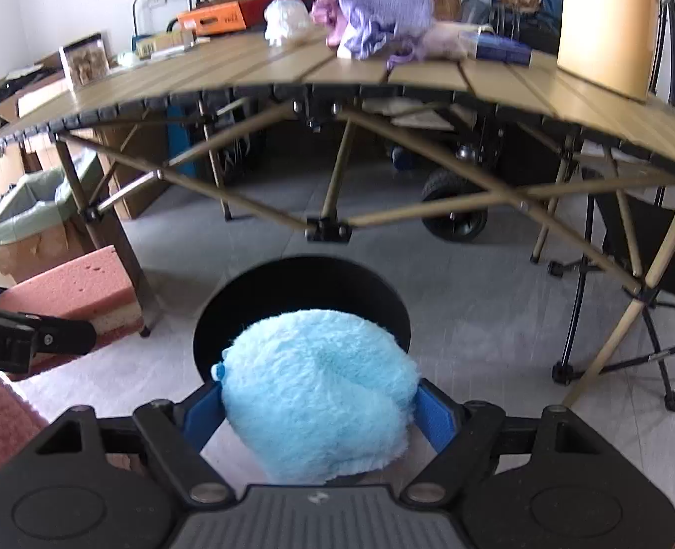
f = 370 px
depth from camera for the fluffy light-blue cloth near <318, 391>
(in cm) About 11.3 centimeters.
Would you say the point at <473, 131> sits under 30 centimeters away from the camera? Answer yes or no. No
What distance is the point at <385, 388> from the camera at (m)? Around 0.123 meters.
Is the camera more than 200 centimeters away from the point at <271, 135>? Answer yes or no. No
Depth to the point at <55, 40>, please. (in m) Looks like 1.165 meters.
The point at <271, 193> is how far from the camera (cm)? It's 110.8 centimeters away.
